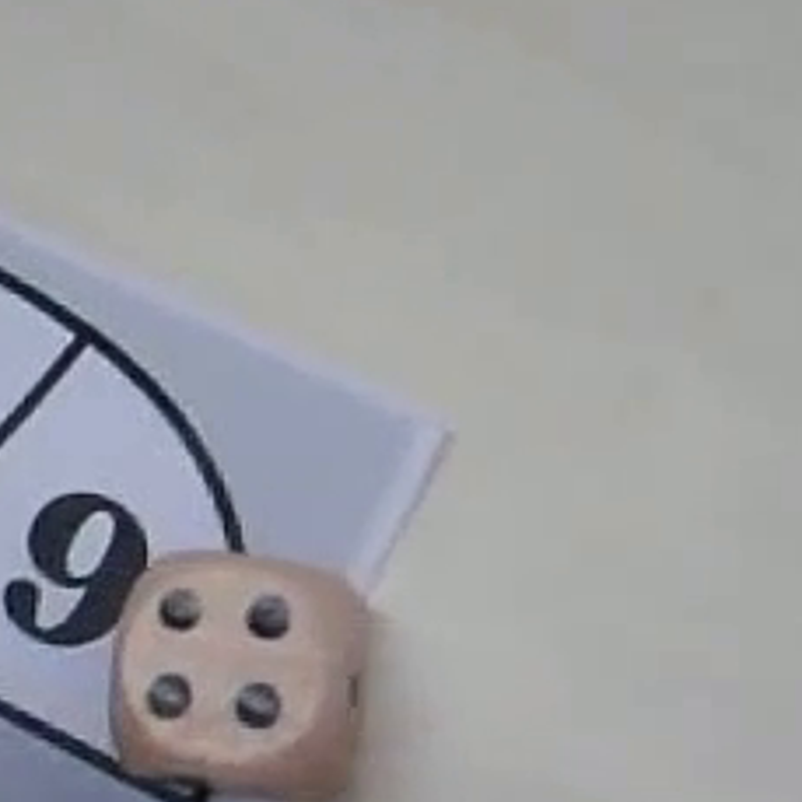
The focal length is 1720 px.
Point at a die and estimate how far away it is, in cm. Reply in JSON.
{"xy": [239, 681], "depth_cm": 21.4}
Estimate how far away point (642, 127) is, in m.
0.248
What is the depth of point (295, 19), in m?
0.261
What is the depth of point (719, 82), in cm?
24.7
